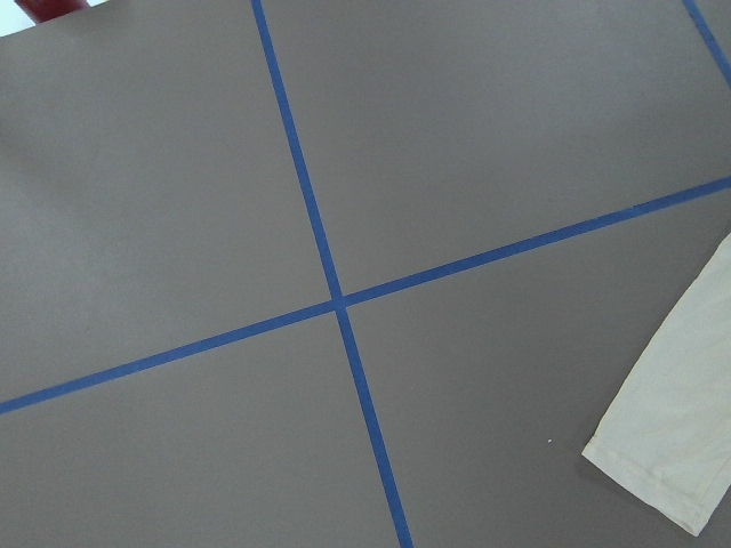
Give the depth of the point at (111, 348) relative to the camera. The distance from the camera to the point at (111, 348) is 47.8 centimeters.
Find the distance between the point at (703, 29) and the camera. The scene depth at the point at (703, 29) is 50.0 centimeters.
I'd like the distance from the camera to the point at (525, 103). By my estimate, the point at (525, 103) is 49.8 centimeters from the camera.
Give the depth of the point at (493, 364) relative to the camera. Relative to the camera, the point at (493, 364) sits at a depth of 44.3 centimeters.
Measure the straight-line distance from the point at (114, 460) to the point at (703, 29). The segment joining the point at (114, 460) and the point at (703, 29) has a length of 66.4 centimeters.
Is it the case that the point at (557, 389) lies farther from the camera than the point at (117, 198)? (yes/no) No
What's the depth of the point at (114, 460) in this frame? Along the camera's viewing axis, the point at (114, 460) is 45.3 centimeters out.
